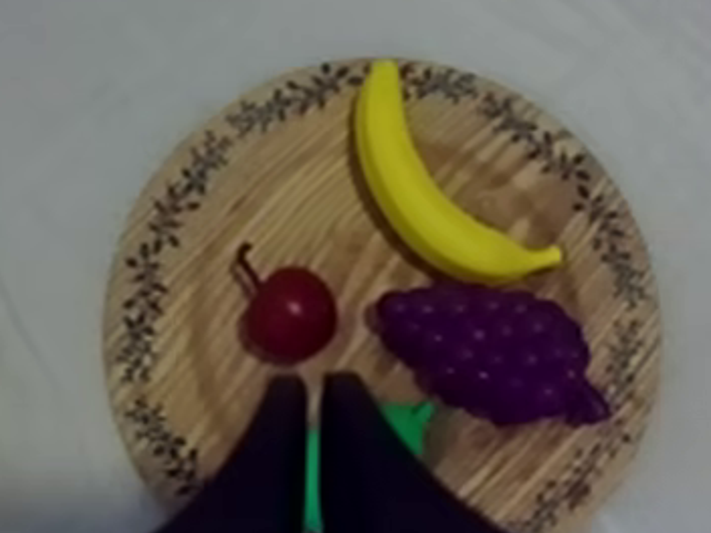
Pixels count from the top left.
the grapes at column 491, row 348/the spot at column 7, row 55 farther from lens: the spot at column 7, row 55
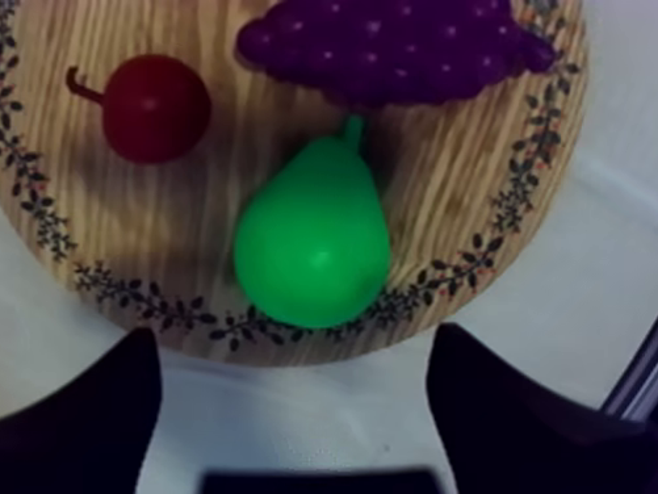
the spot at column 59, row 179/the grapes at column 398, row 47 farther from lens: the spot at column 59, row 179
